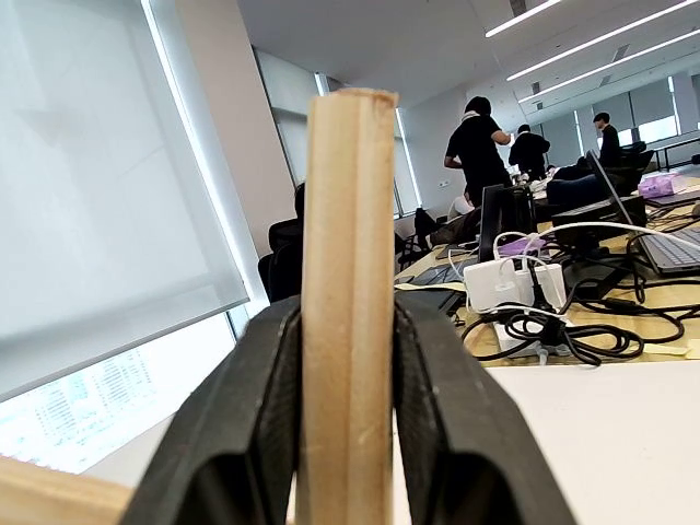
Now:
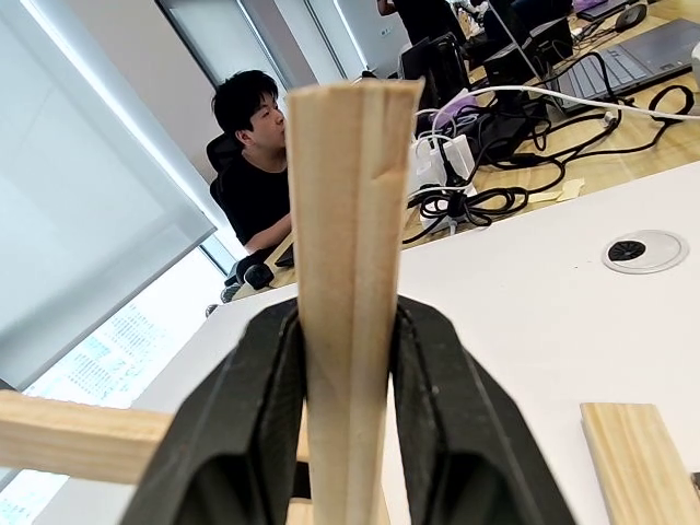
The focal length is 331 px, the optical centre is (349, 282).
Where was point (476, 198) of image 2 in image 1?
[578, 330]
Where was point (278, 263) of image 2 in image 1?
hidden
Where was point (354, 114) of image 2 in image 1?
moved
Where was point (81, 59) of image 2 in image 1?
[194, 133]
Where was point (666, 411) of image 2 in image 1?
out of view
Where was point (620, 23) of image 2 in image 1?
[696, 212]
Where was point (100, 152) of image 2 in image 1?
[175, 206]
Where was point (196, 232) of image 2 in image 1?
[228, 298]
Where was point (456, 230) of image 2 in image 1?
[547, 361]
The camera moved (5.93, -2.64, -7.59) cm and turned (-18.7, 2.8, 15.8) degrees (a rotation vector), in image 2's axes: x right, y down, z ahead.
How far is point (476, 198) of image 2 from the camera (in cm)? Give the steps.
In image 1: (578, 330)
Lens distortion: small
With the camera's turn undone = (578, 330) rotated by (18.7, -2.8, -15.8) degrees = (552, 160)
Parallax in x = 552 - 476 = 76 px
Pixels from centre = 552 - 349 = 203 px
Depth = (focal length * move right - pixels from centre * move ahead) / parallax = (331 * 5.93 - 203 * (-7.59)) / 76 = (1962.83 - (-1540.77)) / 76 = 3503.6 / 76 = 46.1 cm
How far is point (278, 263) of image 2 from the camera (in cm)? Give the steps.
In image 1: hidden, so can't triangulate
Depth by eye ≈ 75.7 cm
